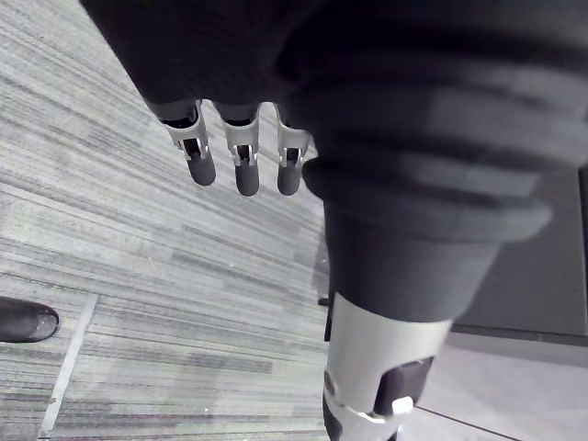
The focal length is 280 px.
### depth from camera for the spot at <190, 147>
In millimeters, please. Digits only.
141

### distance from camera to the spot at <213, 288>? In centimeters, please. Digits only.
67.1

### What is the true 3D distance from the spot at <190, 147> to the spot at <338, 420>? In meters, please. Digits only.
0.132

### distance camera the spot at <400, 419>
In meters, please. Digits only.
0.067

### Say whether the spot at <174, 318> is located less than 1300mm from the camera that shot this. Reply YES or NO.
YES

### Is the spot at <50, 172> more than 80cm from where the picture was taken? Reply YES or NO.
NO

